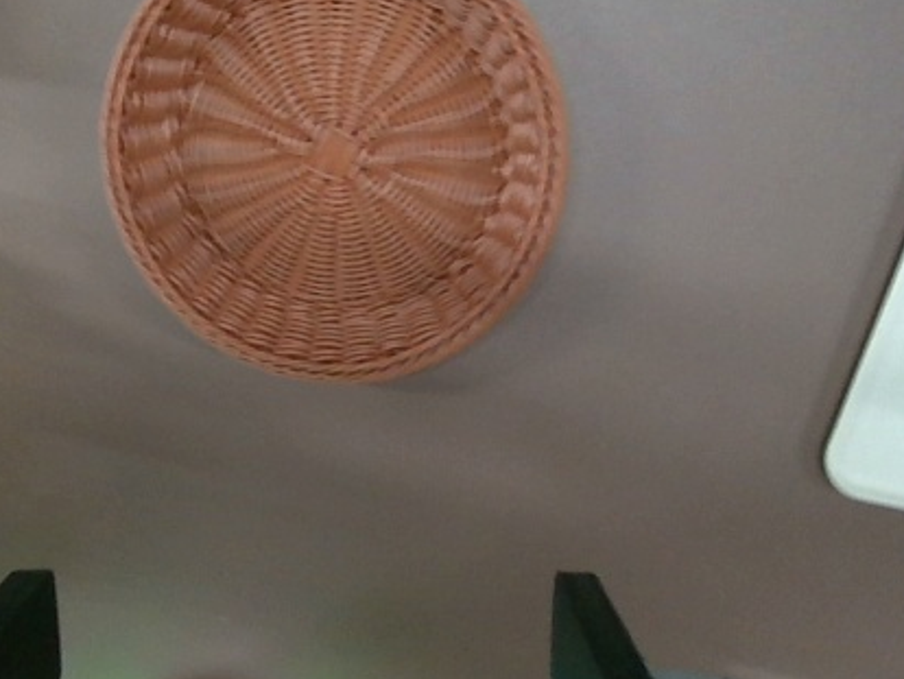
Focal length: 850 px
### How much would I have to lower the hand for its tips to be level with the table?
438 mm

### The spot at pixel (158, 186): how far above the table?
29 mm

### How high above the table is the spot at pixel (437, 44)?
15 mm

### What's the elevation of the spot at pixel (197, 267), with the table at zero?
31 mm

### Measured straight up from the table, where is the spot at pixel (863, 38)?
0 mm

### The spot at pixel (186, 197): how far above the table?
16 mm

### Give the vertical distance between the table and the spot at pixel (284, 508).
0 mm

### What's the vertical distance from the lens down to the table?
577 mm

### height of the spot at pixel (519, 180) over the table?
31 mm

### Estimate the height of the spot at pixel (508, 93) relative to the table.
28 mm

